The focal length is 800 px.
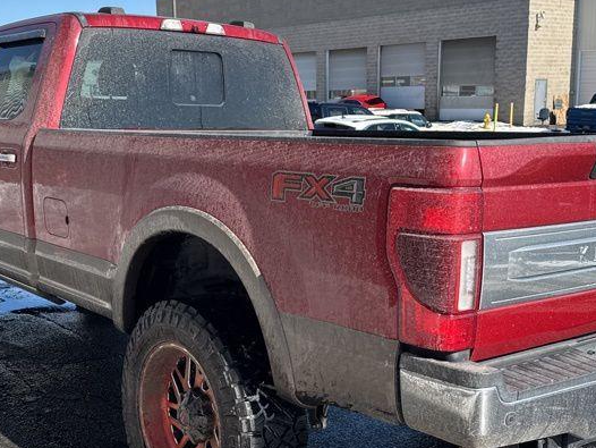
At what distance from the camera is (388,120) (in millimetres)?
16736

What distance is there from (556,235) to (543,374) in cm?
43

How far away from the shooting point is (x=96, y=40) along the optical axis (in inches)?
169

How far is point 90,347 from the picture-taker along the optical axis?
5611 mm

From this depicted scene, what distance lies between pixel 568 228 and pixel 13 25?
3.54 m

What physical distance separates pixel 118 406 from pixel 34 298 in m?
2.83

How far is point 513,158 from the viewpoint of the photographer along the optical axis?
7.63 ft

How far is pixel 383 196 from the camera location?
7.61 feet

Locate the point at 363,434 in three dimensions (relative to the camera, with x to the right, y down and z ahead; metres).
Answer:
(0.34, 1.12, 4.21)

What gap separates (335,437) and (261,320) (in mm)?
1686

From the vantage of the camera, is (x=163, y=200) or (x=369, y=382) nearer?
(x=369, y=382)

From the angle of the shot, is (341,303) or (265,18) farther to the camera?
(265,18)

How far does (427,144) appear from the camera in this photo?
2243 millimetres

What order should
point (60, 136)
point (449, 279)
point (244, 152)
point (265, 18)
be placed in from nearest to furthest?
point (449, 279), point (244, 152), point (60, 136), point (265, 18)

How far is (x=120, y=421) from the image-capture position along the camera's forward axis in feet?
14.0

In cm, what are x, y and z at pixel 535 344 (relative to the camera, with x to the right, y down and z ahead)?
(75, 38, 255)

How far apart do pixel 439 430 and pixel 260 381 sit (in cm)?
80

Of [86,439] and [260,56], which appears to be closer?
[86,439]

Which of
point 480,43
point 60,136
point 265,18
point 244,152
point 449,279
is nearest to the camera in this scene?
point 449,279

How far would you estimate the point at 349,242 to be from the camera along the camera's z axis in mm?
2415

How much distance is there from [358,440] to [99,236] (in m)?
1.72

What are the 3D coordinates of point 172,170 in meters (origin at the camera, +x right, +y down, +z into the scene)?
(-0.49, -0.21, 3.11)

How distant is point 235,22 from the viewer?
5235mm
